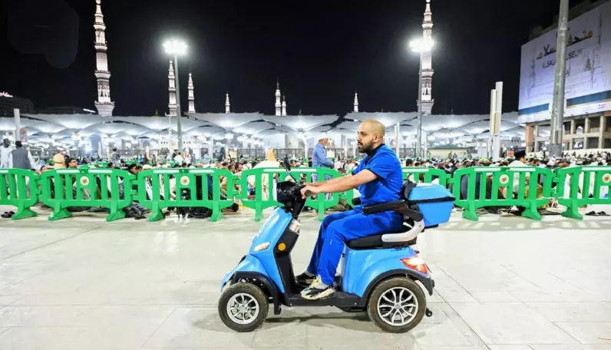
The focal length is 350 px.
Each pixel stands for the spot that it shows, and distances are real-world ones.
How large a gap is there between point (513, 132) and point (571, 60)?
12842 millimetres

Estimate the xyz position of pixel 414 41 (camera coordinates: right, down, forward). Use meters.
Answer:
(6.05, -7.46, 19.64)

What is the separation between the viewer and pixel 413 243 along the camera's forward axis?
3.09 metres

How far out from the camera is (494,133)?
930cm

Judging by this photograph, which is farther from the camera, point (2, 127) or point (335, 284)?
point (2, 127)

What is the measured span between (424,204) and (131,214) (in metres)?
7.10

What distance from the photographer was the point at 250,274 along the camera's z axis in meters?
2.92

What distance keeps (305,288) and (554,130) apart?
40.3ft

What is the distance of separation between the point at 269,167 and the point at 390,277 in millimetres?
5253

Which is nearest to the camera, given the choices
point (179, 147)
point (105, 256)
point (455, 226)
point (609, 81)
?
point (105, 256)

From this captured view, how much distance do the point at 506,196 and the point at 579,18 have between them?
56.5 meters

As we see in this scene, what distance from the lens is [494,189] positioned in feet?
25.1

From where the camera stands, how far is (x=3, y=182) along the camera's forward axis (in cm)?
795

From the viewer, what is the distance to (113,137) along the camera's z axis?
1996 inches

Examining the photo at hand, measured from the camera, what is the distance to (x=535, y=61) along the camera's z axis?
5881cm

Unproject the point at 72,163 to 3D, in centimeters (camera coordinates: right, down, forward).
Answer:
(-619, -30, 938)

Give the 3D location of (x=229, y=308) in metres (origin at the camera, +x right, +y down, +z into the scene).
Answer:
(-0.64, 1.13, 2.97)

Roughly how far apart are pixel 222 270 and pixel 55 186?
5.66 meters

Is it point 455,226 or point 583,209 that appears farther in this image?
point 583,209

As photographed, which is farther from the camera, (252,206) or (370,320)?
(252,206)

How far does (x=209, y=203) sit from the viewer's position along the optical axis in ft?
25.2

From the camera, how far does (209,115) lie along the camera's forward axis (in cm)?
4809

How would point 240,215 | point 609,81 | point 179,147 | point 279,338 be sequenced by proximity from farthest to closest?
point 609,81 > point 179,147 > point 240,215 > point 279,338
